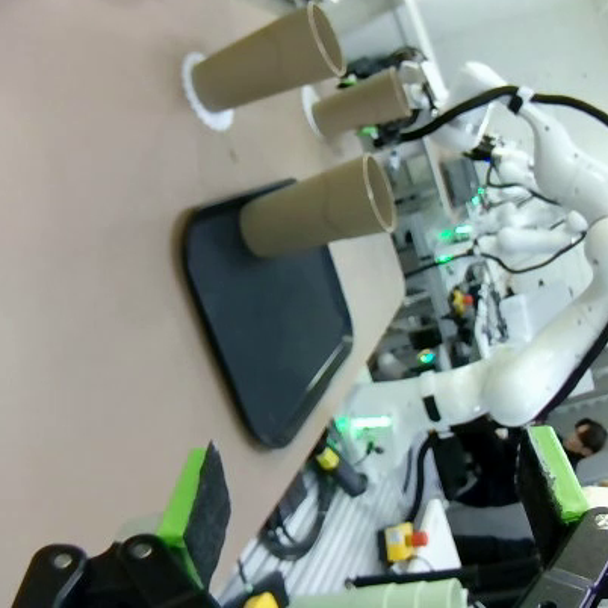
Before I go further, how long is the cup seen at column 344, row 203?
172 millimetres
What distance is the black tray seen at column 277, row 321 from the camera at?
637 millimetres
Give me the width of the cup seen at column 344, row 203, please.
71 millimetres
Compute the depth of the cup seen at column 344, row 203 in camera coordinates.
556 millimetres
